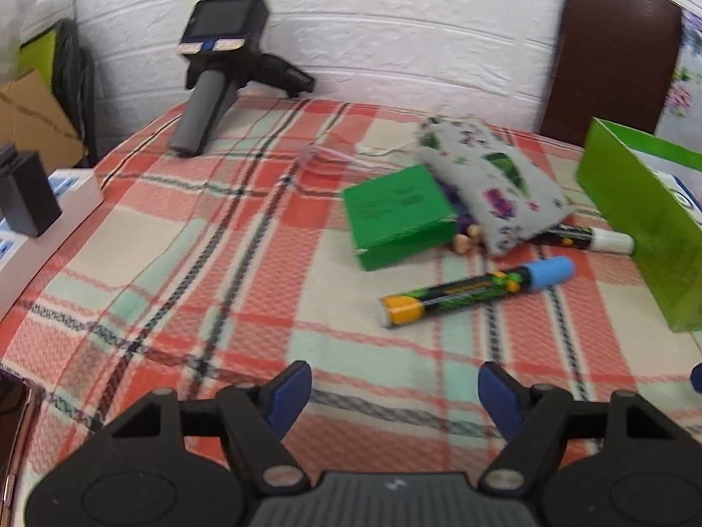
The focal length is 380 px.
A vertical partition drawn in the image halfway between the white cap near (614, 242) and the grey patterned pouch splits the picture in two. Which part holds the grey patterned pouch: left or right? Left.
Which direction should the grey patterned pouch be nudged, left or right, to bring it sideways toward the white cap near (614, 242) in the picture? Right.
